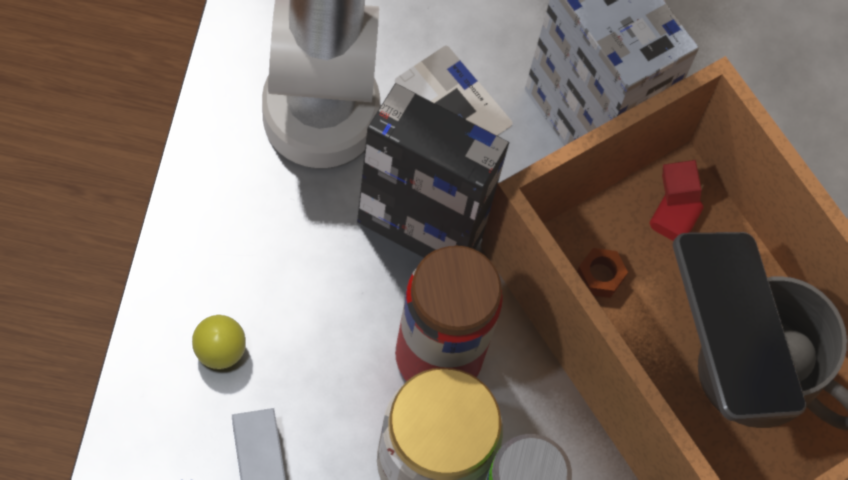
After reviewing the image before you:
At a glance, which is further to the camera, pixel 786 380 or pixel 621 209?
pixel 621 209

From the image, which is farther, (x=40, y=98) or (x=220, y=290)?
(x=40, y=98)

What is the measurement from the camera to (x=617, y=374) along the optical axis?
1.29 meters

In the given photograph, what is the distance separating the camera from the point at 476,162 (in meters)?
1.26

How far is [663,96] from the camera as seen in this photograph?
134.5cm

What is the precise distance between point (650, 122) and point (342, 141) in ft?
0.76

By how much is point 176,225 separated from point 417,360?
0.747 ft

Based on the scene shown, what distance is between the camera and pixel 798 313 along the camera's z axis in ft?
4.53

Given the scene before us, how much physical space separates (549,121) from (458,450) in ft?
1.06

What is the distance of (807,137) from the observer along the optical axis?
58.12 inches

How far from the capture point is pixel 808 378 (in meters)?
1.39

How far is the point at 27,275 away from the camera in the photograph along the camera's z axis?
234.5cm

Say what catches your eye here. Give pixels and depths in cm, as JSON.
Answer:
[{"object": "jar", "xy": [440, 428], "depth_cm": 125.3}]

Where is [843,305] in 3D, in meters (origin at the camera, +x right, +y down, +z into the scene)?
(0.308, 0.048, 1.368)

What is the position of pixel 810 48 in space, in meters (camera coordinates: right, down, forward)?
(0.313, -0.155, 1.506)

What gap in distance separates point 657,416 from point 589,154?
202 millimetres

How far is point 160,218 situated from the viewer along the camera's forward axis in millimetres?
1410

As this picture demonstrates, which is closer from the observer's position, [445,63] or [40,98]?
[445,63]
